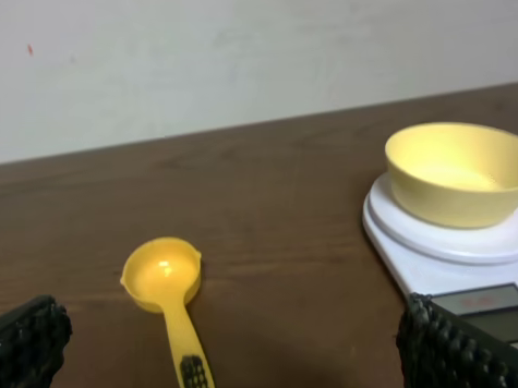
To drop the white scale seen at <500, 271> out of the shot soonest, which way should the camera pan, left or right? left
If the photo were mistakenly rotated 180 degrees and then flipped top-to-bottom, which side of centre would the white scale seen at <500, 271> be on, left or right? left
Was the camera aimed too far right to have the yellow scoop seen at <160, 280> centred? yes
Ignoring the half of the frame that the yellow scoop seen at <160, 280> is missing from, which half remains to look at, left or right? left
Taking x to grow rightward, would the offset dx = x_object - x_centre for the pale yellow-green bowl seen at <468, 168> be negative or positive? positive
